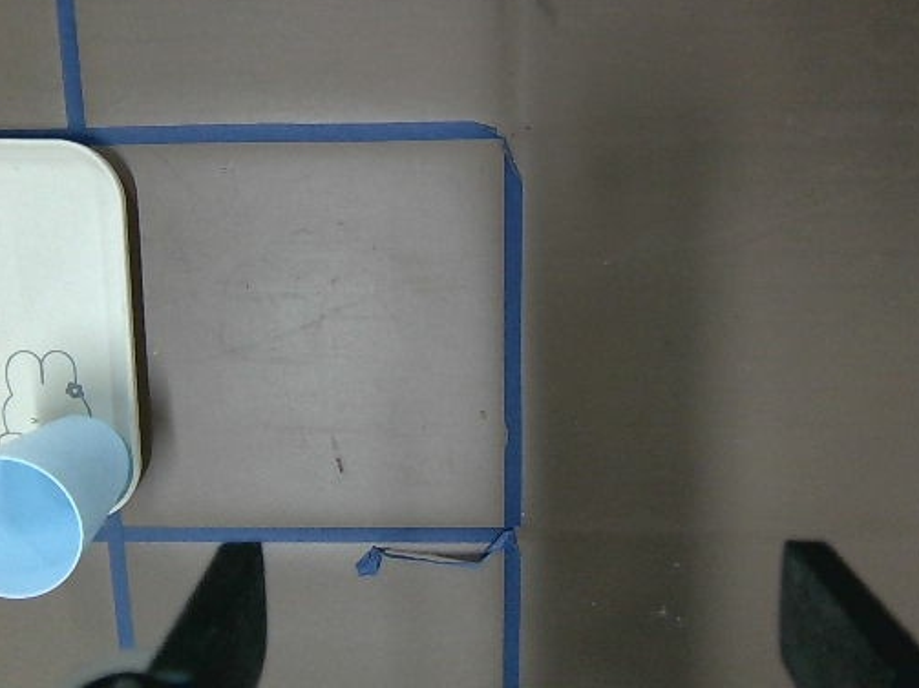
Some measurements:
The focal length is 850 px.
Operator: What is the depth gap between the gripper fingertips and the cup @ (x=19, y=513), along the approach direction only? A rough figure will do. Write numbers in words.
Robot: twelve inches
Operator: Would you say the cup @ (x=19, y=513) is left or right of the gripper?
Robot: left
